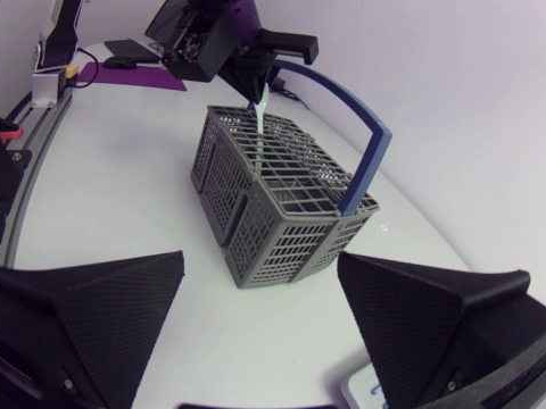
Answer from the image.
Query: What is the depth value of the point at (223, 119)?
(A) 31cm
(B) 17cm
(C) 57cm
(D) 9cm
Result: (A) 31cm
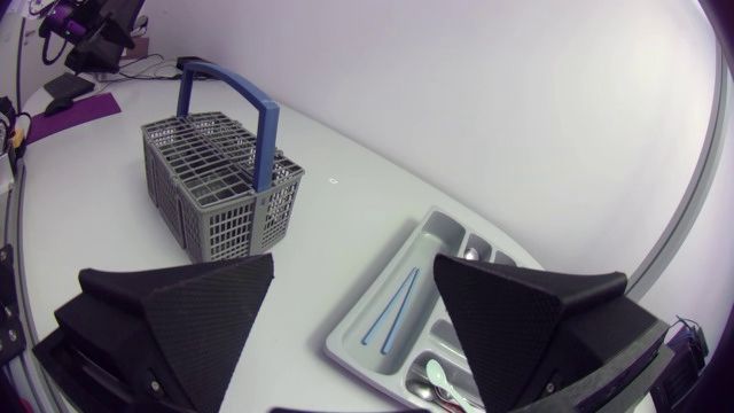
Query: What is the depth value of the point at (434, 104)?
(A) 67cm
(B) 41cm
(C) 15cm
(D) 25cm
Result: (A) 67cm
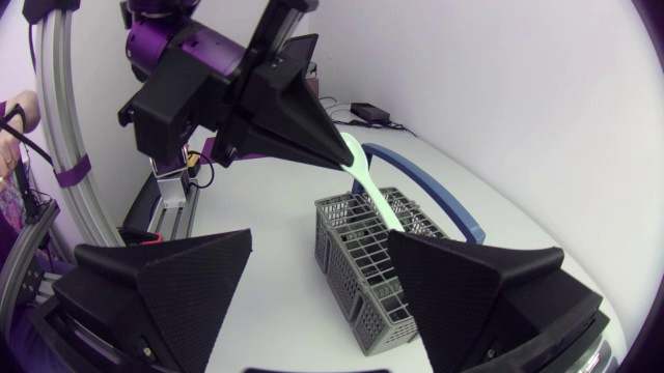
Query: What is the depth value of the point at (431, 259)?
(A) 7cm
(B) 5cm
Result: (A) 7cm
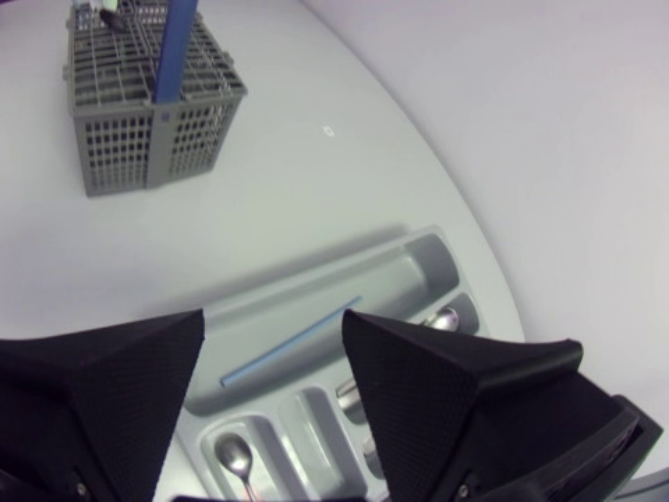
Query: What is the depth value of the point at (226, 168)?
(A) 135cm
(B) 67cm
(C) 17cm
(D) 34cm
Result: (D) 34cm
